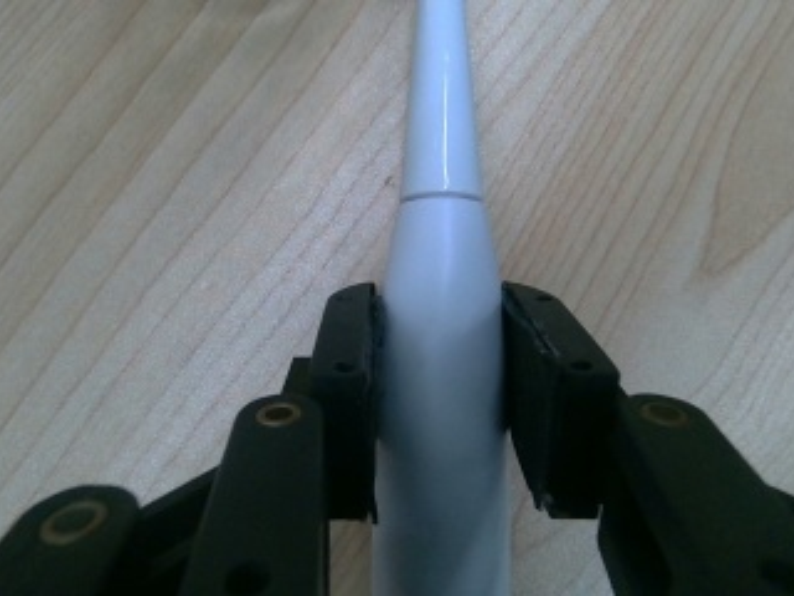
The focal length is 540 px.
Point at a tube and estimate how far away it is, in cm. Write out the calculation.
Pixel: (442, 530)
Opposite edges: (383, 298), (499, 298)
Apparent span = 499 - 383 = 116 px
True span ≈ 1.9 cm
Distance from the camera = focal length × true span / apparent span = 540 × 1.9 / 116 = 8.8 cm
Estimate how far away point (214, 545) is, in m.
0.051
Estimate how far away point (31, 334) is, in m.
0.113
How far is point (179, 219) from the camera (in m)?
0.114
